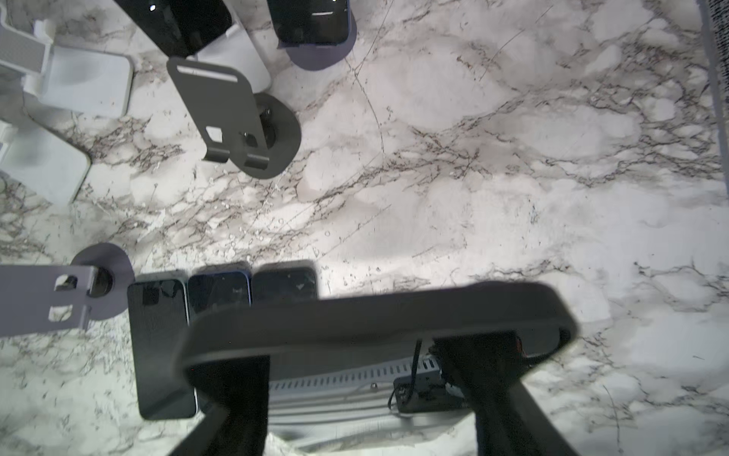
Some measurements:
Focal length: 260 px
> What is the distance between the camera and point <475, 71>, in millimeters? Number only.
269
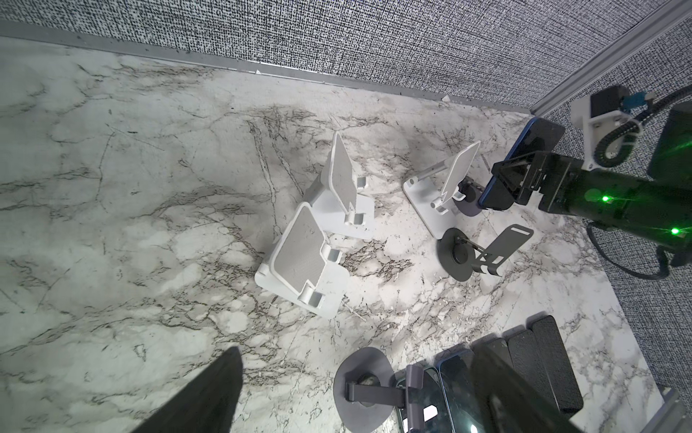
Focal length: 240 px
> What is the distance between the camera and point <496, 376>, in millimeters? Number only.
69
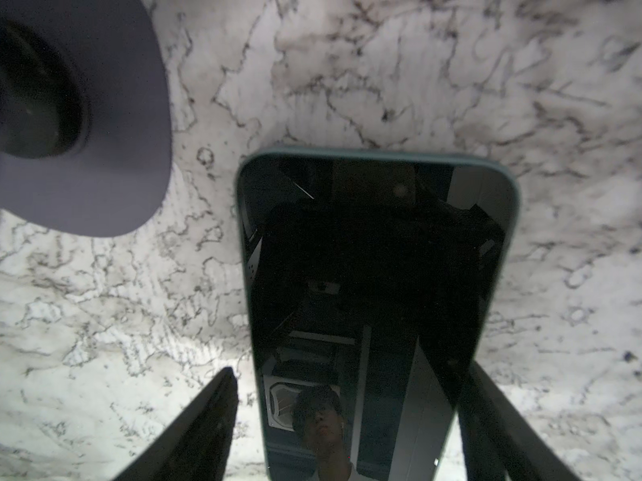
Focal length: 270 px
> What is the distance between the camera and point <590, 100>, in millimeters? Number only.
59
